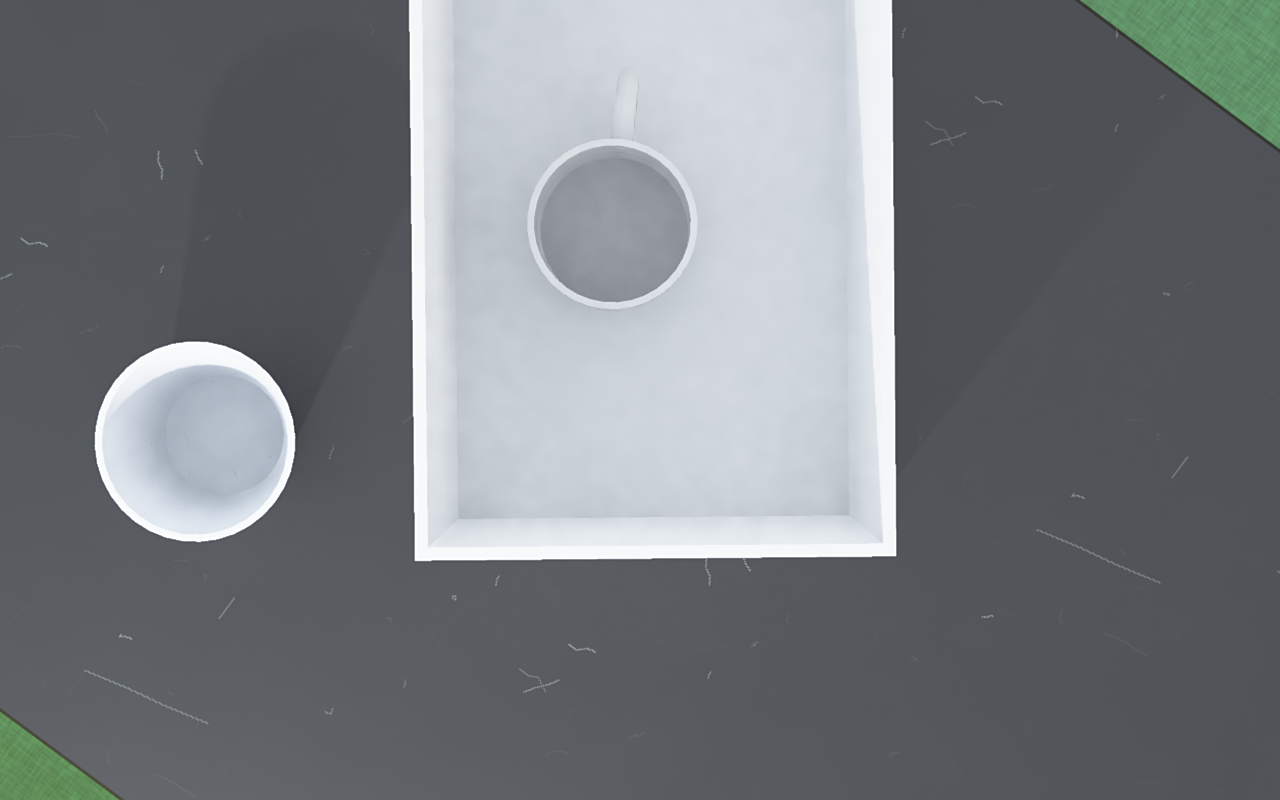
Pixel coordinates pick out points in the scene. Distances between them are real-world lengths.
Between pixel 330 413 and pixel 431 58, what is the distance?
23.5 centimetres

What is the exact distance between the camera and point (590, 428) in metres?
1.52

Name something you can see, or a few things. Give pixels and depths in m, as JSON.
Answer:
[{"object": "mug", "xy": [613, 216], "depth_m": 1.513}]

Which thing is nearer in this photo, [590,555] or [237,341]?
[590,555]

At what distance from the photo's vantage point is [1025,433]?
59.89 inches

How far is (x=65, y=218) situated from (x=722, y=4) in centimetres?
33.5

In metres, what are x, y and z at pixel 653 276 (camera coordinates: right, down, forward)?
(0.007, -0.060, 1.513)

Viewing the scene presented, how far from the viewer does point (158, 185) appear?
151.9cm

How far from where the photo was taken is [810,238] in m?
1.52

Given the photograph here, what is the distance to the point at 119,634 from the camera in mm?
1523

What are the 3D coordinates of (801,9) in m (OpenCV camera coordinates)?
(0.078, -0.189, 1.515)

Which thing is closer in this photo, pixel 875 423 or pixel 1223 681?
pixel 875 423

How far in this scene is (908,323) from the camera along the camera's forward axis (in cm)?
152.0

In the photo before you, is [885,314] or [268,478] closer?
[885,314]

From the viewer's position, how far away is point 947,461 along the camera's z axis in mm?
1521

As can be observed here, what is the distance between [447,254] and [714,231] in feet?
0.46

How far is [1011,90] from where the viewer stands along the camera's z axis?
4.981 feet

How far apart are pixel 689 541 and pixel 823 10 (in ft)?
1.04
